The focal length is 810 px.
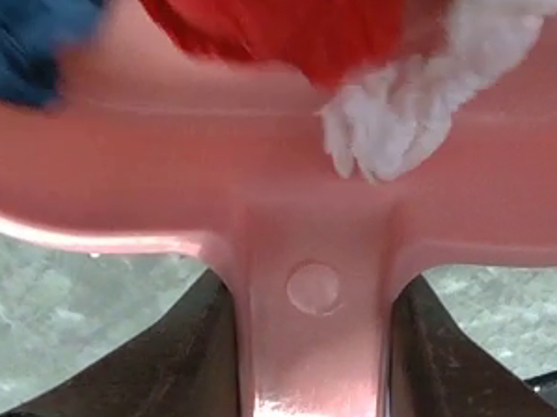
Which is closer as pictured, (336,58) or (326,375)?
(336,58)

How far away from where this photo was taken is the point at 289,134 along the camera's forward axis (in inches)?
5.51

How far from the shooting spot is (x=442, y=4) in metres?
0.121

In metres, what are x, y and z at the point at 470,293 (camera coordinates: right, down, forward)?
(0.051, 0.022, 0.209)

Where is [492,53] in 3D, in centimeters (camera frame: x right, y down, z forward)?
(3.3, -2.4, 12.1)

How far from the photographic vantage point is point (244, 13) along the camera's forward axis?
10.7cm

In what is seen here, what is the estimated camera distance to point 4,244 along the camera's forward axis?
0.220 m

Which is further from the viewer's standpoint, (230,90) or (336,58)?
(230,90)

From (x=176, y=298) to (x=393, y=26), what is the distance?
0.137 meters

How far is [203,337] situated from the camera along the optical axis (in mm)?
103

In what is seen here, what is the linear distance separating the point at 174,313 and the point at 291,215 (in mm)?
25

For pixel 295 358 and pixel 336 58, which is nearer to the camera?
pixel 336 58

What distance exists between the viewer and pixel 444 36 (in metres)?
0.123

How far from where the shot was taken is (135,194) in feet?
0.432

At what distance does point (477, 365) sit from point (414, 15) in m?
0.056

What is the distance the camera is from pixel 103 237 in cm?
12.5

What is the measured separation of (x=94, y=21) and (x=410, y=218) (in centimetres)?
5.9

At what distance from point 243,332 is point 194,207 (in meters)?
0.021

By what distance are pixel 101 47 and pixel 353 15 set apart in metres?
0.052

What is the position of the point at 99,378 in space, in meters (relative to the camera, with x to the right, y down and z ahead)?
(-0.019, 0.019, 0.091)

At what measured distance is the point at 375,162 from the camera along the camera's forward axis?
0.422 feet
